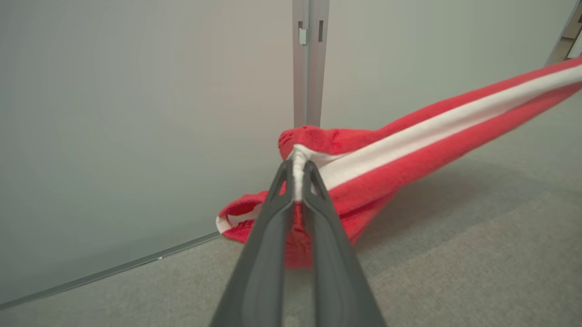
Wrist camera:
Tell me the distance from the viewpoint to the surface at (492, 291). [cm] 13.2 centimetres
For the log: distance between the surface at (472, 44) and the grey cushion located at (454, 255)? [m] 0.669 metres
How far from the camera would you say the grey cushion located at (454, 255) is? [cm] 15.6 centimetres
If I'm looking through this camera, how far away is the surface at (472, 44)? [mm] 574 millimetres
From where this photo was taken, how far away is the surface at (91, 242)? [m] 0.426 metres
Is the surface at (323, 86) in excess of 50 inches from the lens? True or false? False
